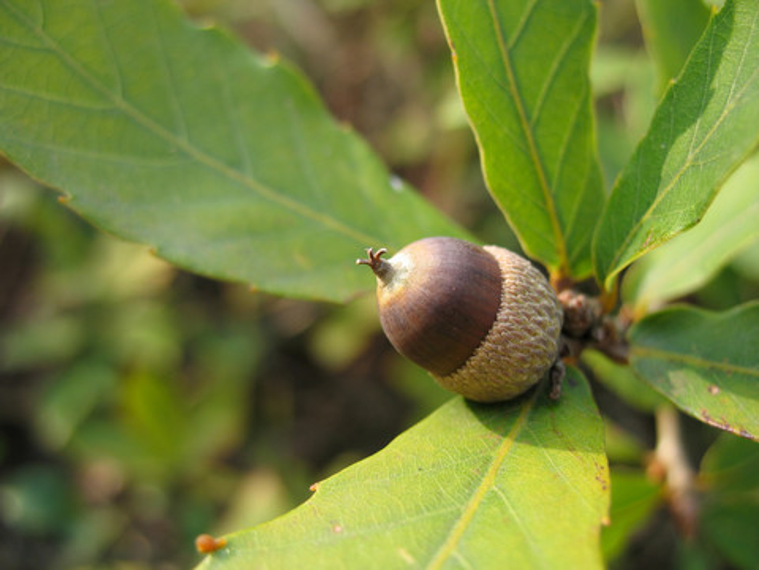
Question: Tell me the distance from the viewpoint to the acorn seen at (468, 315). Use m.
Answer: Approx. 0.084 m.

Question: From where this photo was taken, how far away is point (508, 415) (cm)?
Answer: Approx. 8.7 cm.

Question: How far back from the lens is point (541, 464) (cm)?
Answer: Approx. 8.1 cm.

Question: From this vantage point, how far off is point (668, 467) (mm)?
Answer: Approx. 123 mm.

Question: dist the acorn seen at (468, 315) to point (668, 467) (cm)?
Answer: Approx. 5.1 cm.

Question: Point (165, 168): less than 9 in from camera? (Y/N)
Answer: Y.

